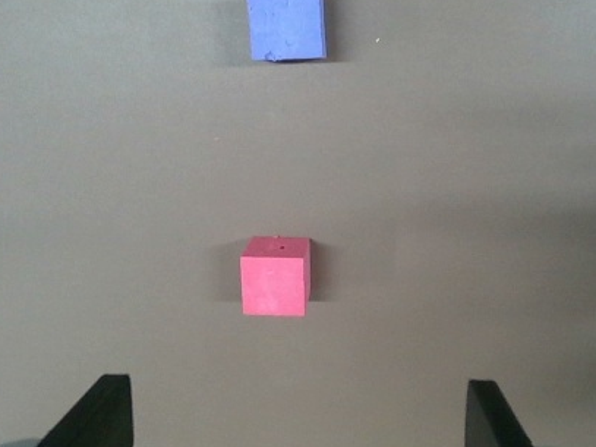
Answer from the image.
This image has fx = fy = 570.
Could you tell me how far apart the purple-blue cube at pixel (289, 24) and the red-pink cube at pixel (276, 277) really are? [millimeters] Digits only.
228

the red-pink cube at pixel (276, 277), width
[millimeters] Digits only.
66

The red-pink cube at pixel (276, 277) is how far from the camera? [millimeters] Digits only.
531

